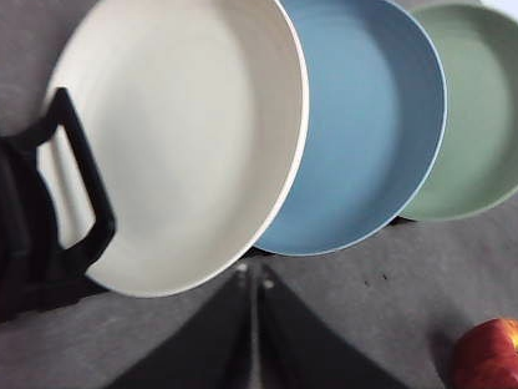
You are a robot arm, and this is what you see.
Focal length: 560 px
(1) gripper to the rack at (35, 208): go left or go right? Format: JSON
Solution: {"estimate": "left"}
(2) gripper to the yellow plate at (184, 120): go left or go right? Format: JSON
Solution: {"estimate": "left"}
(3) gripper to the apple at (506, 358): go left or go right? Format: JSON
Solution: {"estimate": "right"}
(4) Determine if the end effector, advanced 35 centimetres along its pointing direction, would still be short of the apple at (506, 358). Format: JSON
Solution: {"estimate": false}
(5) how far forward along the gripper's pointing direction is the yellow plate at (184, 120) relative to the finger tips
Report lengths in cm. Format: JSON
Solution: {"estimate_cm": 24}
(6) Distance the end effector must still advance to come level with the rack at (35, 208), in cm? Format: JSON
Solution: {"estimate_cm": 22}
